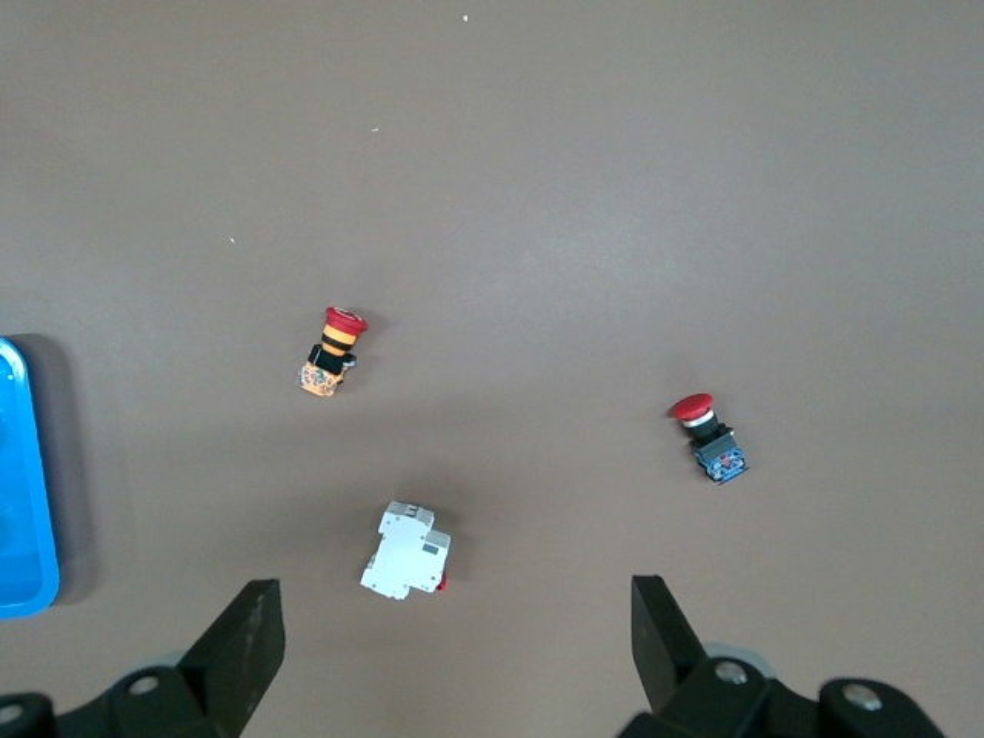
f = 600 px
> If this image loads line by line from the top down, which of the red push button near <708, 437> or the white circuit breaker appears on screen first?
The red push button
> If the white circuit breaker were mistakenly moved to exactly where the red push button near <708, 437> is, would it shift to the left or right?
Right
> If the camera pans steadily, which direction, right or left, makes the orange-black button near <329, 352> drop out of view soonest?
Right
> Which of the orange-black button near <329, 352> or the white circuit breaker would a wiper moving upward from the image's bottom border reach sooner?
The white circuit breaker
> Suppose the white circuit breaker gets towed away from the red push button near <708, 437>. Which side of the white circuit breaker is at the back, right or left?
Right
